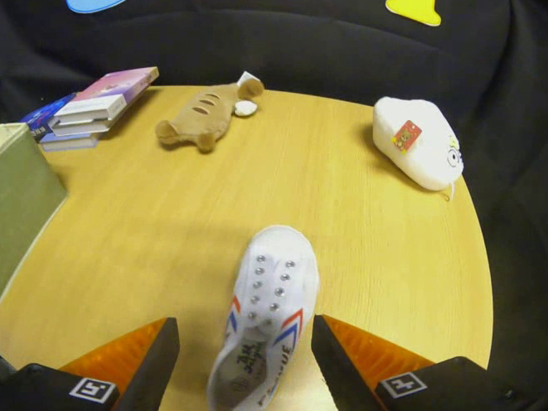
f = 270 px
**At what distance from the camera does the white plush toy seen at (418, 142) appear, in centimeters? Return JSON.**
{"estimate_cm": 36.5}

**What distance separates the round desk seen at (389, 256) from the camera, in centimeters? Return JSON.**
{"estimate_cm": 32.3}

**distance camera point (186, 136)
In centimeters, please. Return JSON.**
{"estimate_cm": 45.2}

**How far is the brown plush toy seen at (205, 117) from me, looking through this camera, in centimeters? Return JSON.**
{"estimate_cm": 45.0}

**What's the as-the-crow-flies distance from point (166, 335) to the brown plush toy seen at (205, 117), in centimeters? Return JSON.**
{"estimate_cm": 42.6}

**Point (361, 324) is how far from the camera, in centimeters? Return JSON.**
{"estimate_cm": 26.0}

